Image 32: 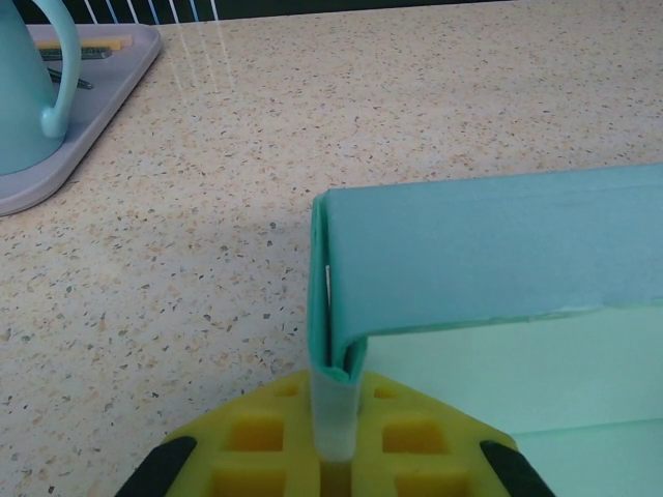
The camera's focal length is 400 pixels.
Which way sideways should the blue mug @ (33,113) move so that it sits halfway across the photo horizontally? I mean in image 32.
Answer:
right
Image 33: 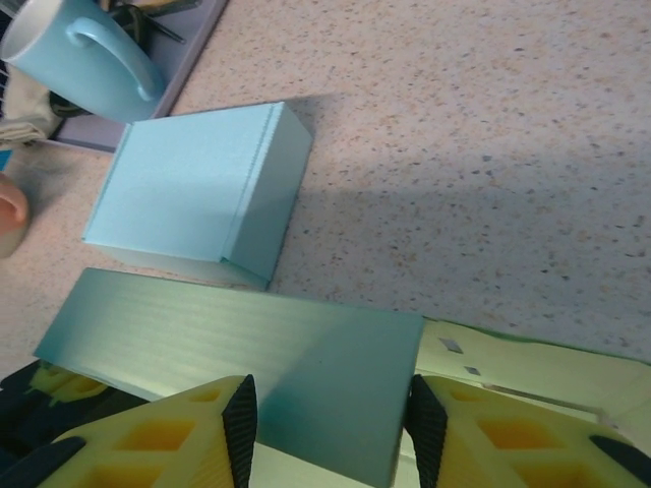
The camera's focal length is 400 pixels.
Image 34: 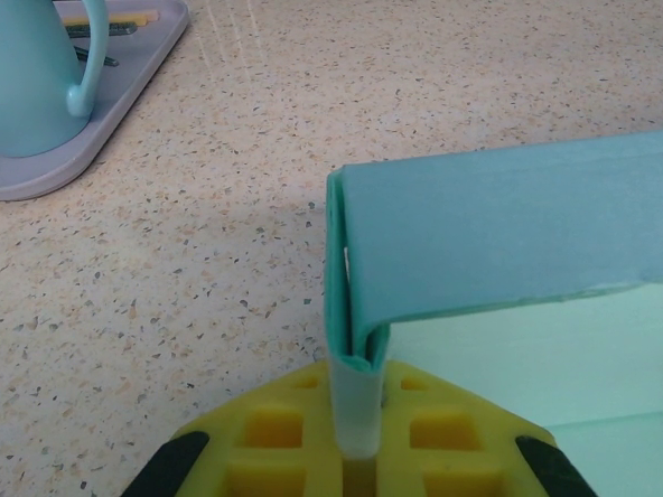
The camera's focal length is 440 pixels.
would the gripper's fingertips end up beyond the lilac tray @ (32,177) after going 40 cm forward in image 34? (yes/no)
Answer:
Yes
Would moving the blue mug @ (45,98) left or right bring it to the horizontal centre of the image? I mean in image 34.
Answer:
right
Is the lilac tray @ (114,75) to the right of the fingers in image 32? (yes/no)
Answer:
No
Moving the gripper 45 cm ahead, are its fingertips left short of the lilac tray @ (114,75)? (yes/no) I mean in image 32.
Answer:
No
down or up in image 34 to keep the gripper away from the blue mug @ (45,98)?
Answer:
down
